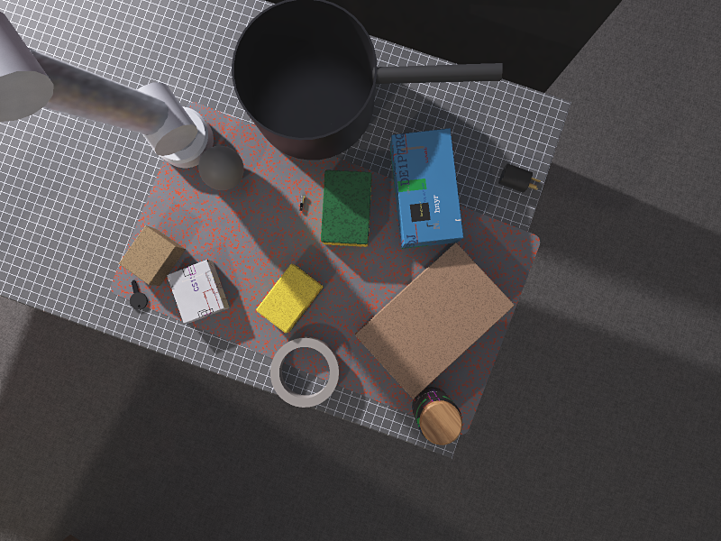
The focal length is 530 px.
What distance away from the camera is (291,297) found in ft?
2.598

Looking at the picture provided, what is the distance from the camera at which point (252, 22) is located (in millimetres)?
735

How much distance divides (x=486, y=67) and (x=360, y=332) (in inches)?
15.77

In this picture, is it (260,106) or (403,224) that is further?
(260,106)

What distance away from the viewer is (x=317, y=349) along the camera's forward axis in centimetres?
79.8

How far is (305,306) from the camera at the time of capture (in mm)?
791

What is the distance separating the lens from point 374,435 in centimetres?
150.4

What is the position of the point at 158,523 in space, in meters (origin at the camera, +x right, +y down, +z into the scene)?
(-0.570, 0.713, 1.502)

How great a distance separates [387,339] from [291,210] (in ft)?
0.822

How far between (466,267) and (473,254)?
5.3 centimetres

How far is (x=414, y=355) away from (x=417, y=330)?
37mm

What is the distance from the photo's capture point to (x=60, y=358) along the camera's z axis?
1.534m

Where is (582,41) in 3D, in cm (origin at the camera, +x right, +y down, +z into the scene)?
(38.4, -39.5, 92.2)

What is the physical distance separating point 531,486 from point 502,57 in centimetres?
113.0

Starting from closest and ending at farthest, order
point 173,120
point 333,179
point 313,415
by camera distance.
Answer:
point 173,120, point 333,179, point 313,415

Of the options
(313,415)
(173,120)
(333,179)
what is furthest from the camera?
(313,415)

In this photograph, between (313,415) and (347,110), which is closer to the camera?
(347,110)

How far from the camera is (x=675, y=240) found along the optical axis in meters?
1.519

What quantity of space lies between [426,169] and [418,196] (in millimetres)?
41

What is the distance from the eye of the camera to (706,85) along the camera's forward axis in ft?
5.062

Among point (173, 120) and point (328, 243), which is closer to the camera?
point (173, 120)

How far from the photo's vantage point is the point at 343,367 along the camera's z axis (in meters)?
0.820

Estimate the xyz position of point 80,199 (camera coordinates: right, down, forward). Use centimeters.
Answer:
(-44.3, -11.2, 84.3)
